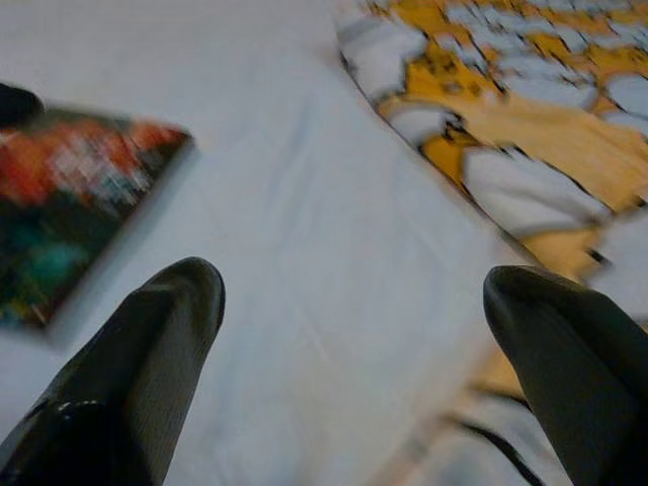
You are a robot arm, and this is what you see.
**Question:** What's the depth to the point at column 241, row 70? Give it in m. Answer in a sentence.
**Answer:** The point at column 241, row 70 appears at a camera distance of 0.482 m.

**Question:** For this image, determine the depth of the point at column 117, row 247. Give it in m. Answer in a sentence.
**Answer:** Looking through the camera, the point at column 117, row 247 is about 0.274 m away.

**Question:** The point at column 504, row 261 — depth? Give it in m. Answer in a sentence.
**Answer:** In this image, the depth of the point at column 504, row 261 is roughly 0.292 m.

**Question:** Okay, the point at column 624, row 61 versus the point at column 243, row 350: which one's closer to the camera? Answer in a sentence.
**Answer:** Of the point at column 624, row 61 and the point at column 243, row 350, the shallower in depth is the point at column 243, row 350.

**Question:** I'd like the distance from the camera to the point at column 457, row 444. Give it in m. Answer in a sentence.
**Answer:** The point at column 457, row 444 has a depth from the camera of 0.192 m.

